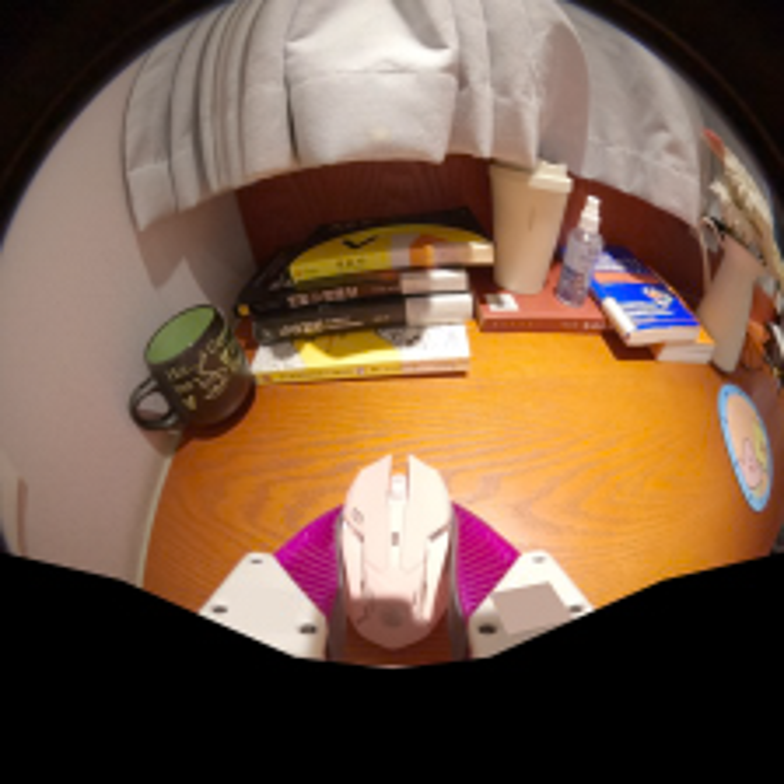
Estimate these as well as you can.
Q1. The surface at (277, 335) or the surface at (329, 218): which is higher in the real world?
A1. surface at (329, 218)

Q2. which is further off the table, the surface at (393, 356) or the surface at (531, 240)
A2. surface at (531, 240)

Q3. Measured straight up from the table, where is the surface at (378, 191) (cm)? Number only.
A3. 12.6

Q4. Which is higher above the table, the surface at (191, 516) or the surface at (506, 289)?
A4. surface at (506, 289)

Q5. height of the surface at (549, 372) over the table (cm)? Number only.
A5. 0.0

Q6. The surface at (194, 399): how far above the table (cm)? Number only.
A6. 5.6

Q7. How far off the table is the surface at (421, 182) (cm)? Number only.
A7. 13.5

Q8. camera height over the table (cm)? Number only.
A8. 20.6

